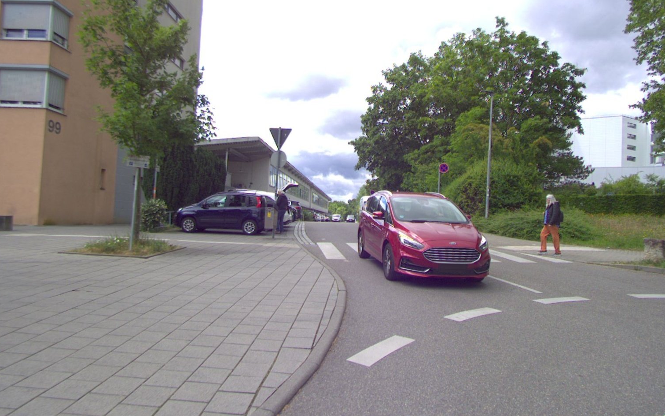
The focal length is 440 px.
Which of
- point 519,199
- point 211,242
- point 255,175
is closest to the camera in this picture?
point 211,242

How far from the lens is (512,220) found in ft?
58.1

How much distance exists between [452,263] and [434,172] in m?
24.1

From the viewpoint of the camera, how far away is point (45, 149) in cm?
1792

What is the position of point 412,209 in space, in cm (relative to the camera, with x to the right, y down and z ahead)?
(200, 2, 1092)

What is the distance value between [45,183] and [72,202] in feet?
6.53

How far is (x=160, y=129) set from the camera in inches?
431

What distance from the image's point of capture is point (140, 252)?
9649mm

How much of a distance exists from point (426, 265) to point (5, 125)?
18.9m

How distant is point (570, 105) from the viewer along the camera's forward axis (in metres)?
32.1

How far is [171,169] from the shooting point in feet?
58.7

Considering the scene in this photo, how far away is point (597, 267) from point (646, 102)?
60.8ft

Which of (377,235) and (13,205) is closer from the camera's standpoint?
(377,235)

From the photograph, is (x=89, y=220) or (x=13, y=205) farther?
(x=89, y=220)

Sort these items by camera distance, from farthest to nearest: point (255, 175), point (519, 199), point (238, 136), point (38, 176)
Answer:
1. point (255, 175)
2. point (238, 136)
3. point (519, 199)
4. point (38, 176)

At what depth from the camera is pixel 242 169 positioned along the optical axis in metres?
52.7

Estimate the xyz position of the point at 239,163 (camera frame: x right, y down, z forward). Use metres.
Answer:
(-11.26, -5.19, 52.81)

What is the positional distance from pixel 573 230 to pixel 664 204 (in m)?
15.0

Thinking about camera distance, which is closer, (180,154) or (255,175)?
(180,154)

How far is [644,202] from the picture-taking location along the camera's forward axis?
27.0 m

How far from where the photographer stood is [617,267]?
1005 centimetres

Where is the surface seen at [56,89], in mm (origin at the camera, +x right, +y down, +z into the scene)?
(-11894, -4920, 18612)

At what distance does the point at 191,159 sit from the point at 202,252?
940cm
